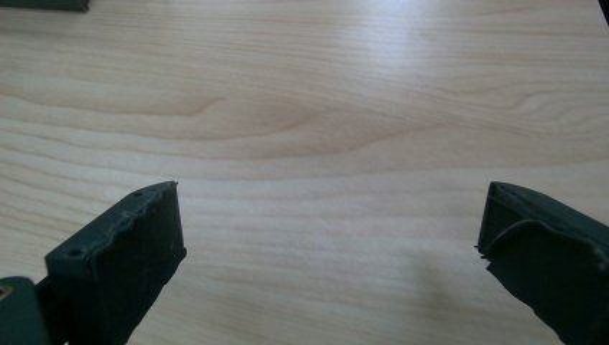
**Which is nearer to the camera, would you say: the point at (593, 95) or the point at (468, 196)?**
The point at (468, 196), by the look of it.

**Looking at this photo, what's the depth of the point at (364, 193) (cm)? A rough figure will do.**
13 centimetres or so.

**Next, the distance between the point at (63, 63) and the point at (310, 268). Measure in cm. A rough figure will do.**
It's about 18 centimetres.

**distance the point at (277, 301) and the point at (364, 193)
Measure in cm. A rough figure will do.**
Somewhere around 5 centimetres.

